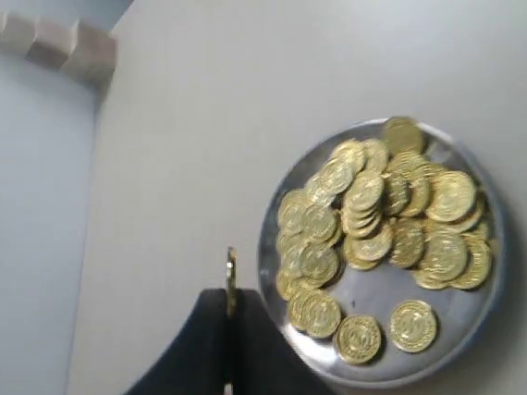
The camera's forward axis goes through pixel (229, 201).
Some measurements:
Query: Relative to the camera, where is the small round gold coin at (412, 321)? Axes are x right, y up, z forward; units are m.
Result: (0.120, -0.078, 0.300)
